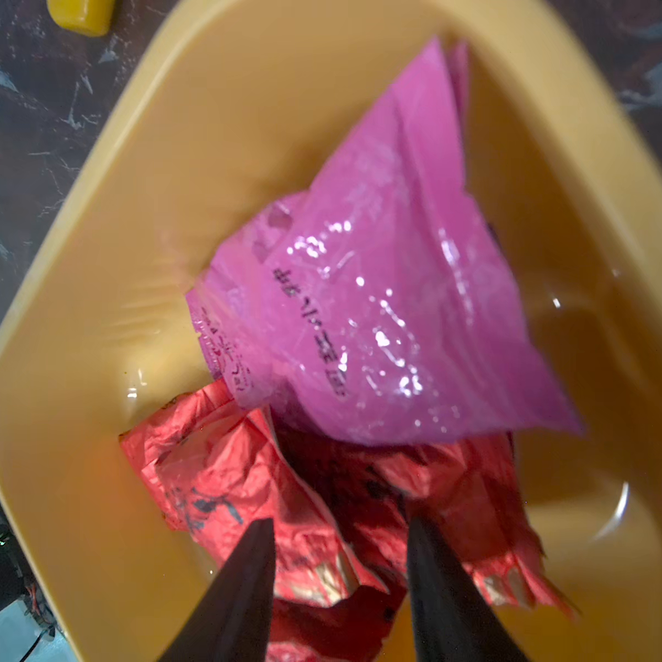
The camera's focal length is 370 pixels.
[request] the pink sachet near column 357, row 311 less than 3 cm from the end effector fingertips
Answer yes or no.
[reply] No
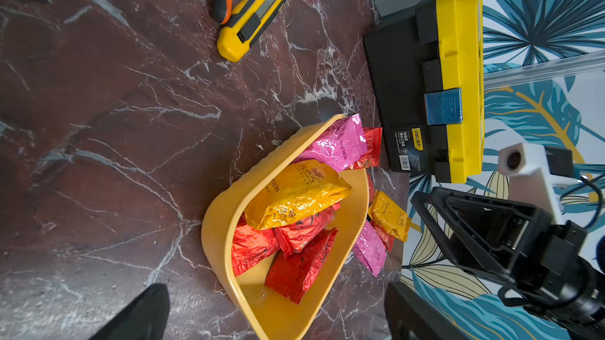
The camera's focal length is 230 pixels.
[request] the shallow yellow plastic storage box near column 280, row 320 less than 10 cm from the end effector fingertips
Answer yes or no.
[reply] No
